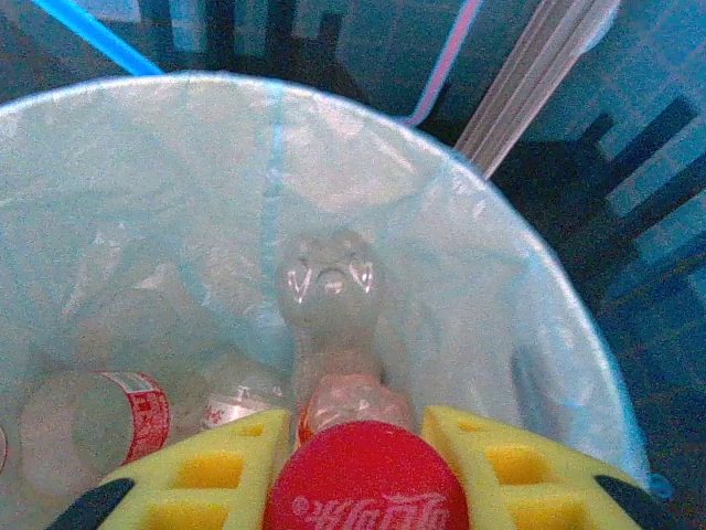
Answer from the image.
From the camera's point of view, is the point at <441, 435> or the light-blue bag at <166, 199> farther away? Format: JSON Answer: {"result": "light-blue bag at <166, 199>"}
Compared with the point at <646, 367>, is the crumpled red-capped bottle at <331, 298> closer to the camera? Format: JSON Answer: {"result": true}
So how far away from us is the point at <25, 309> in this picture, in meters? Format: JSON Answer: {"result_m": 0.198}
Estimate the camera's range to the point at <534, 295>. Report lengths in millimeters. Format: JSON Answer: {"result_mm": 185}
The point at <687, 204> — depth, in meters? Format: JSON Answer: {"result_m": 0.293}
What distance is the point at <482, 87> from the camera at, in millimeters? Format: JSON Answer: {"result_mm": 421}
